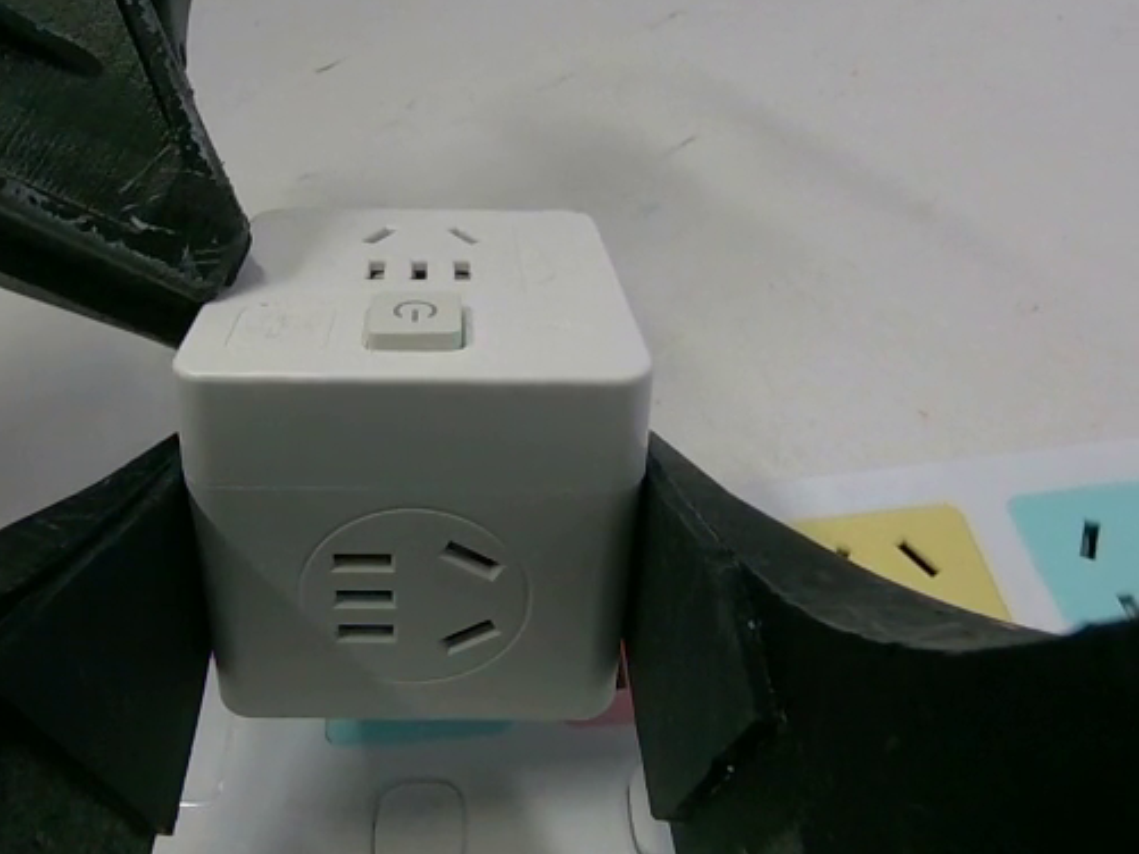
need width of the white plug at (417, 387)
approx. 5.5 centimetres
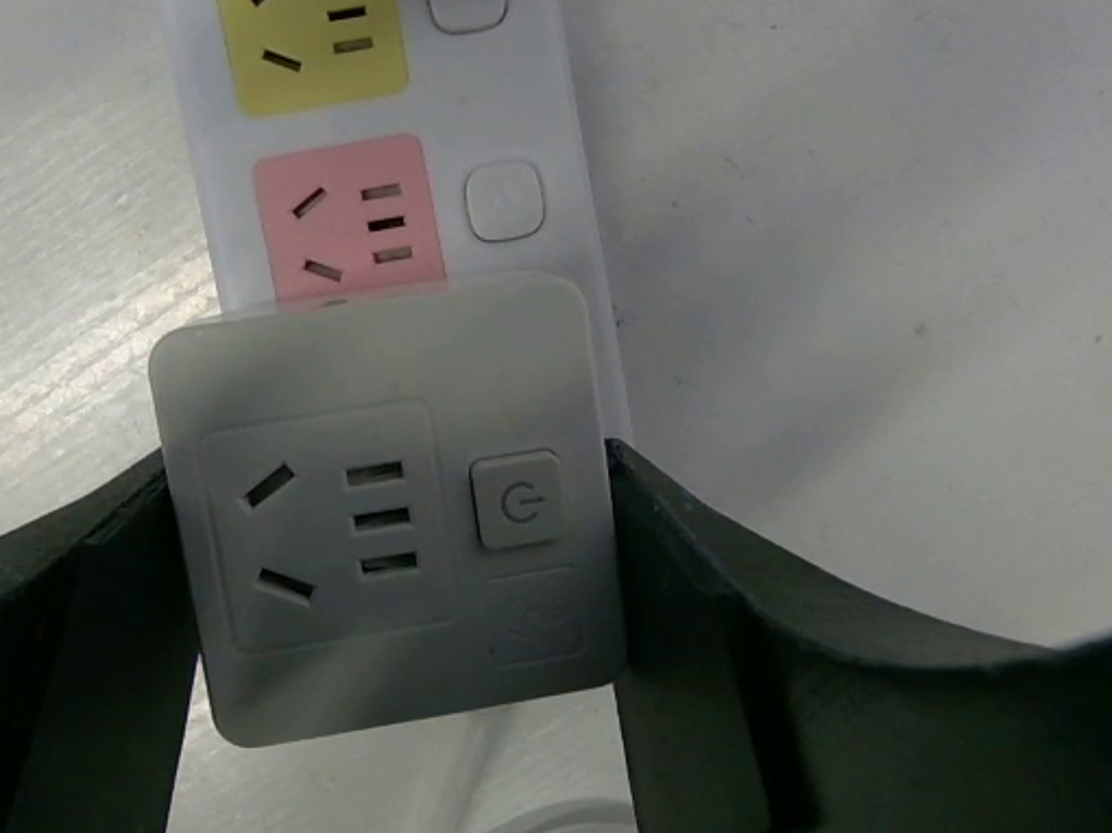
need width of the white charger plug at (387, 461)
approx. 5.7 centimetres
